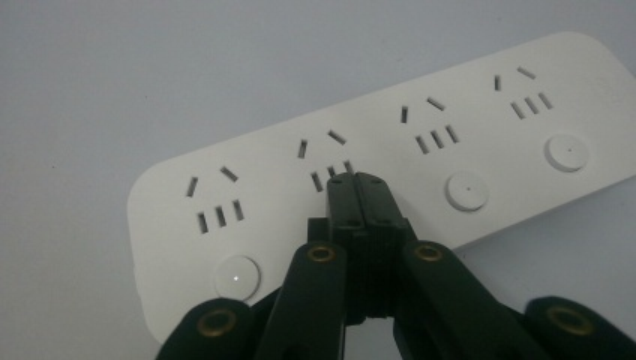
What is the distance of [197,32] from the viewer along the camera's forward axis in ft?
0.600

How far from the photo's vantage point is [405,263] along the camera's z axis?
0.066 meters

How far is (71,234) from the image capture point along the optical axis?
0.142 m

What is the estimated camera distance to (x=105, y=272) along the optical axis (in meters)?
0.136

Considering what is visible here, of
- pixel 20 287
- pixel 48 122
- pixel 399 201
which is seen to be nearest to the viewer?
pixel 399 201

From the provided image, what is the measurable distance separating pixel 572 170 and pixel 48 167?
0.728 feet

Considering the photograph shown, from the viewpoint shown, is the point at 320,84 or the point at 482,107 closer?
the point at 482,107

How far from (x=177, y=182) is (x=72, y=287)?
0.226 ft

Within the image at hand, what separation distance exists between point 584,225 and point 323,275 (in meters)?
0.141

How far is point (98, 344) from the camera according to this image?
0.126 m

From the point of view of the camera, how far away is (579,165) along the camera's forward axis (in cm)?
11.6

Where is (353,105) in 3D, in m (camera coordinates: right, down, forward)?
(0.014, -0.029, 0.128)

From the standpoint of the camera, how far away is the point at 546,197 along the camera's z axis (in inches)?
4.48

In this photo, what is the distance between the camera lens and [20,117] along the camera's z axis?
16.3 cm

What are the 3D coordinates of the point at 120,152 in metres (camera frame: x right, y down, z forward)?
(-0.095, -0.013, 0.156)

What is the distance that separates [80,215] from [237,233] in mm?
86

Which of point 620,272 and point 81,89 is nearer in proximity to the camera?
point 620,272

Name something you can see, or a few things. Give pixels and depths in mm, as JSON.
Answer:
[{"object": "strip", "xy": [263, 203], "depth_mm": 114}, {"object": "round button", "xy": [239, 275], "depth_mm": 105}]
